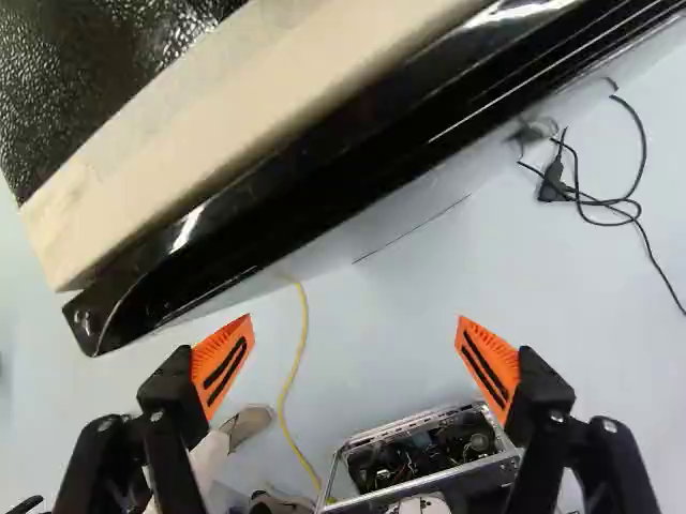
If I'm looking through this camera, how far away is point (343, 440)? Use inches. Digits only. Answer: 37.4
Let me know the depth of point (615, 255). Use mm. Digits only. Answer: 800
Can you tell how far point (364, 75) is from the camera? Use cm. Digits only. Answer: 10.2
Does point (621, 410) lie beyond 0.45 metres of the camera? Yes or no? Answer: Yes
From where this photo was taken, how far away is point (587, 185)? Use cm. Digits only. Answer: 79.4
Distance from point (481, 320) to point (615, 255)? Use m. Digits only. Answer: 0.462
